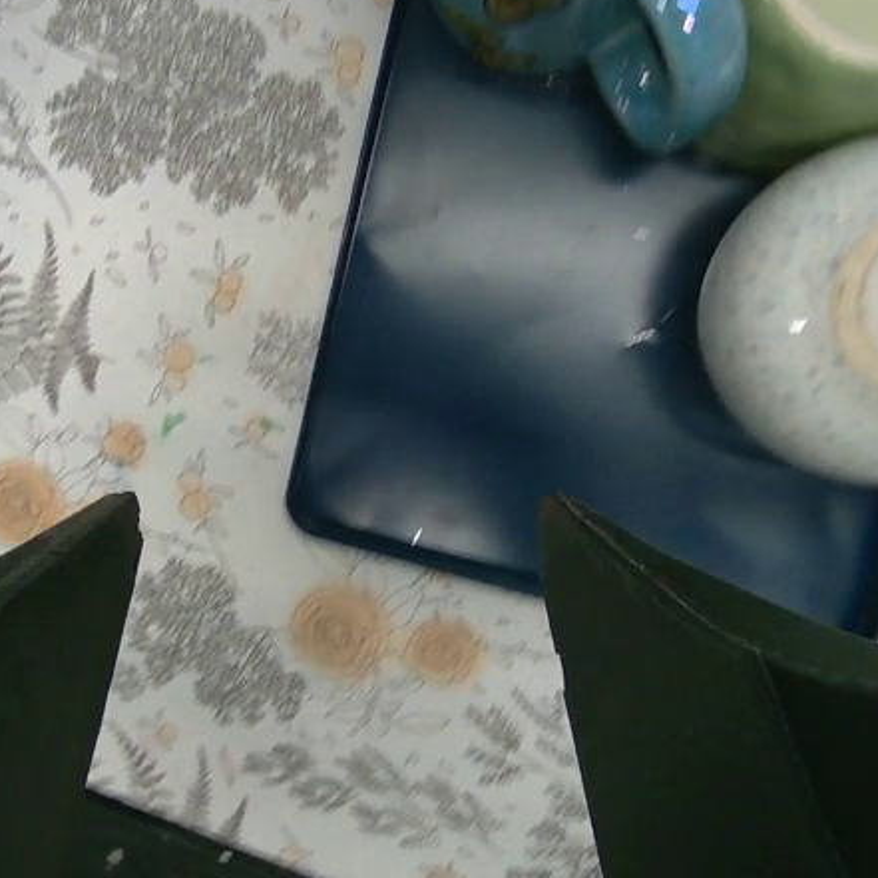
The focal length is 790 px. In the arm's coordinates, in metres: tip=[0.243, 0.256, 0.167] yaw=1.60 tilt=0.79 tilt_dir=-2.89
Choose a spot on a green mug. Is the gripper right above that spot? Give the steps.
Green mug: pixel (863, 10)
Where the gripper would land: (428, 417)
Offset right in the picture ≈ 0.110 m
Offset up in the picture ≈ 0.108 m
Picture right, in the arm's axes = (cos(yaw), sin(yaw)) = (cos(1.60), sin(1.60)) = (-0.029, 1.000)
Picture up, in the arm's axes = (-sin(yaw), cos(yaw)) = (-1.000, -0.029)
Move = offset right × picture right + offset up × picture up = 0.110 × (-0.029, 1.000) + 0.108 × (-1.000, -0.029) = (-0.111, 0.107) m
New position = tip + move = (0.243, 0.256) + (-0.111, 0.107) = (0.132, 0.363) m
Length of the move = √((-0.111)² + 0.107²) = 0.154 m
Lined up (within 0.02 m)? 0.154 ≥ 0.02, so no
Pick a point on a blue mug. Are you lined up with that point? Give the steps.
Blue mug: pixel (534, 0)
Where the gripper would land: (428, 417)
Offset right in the picture ≈ 0.036 m
Offset up in the picture ≈ 0.123 m
Picture right, in the arm's axes = (cos(yaw), sin(yaw)) = (cos(1.60), sin(1.60)) = (-0.029, 1.000)
Picture up, in the arm's axes = (-sin(yaw), cos(yaw)) = (-1.000, -0.029)
Move = offset right × picture right + offset up × picture up = 0.036 × (-0.029, 1.000) + 0.123 × (-1.000, -0.029) = (-0.124, 0.032) m
New position = tip + move = (0.243, 0.256) + (-0.124, 0.032) = (0.119, 0.288) m
Length of the move = √((-0.124)² + 0.032²) = 0.128 m
Lined up (within 0.02 m)? 0.128 ≥ 0.02, so no
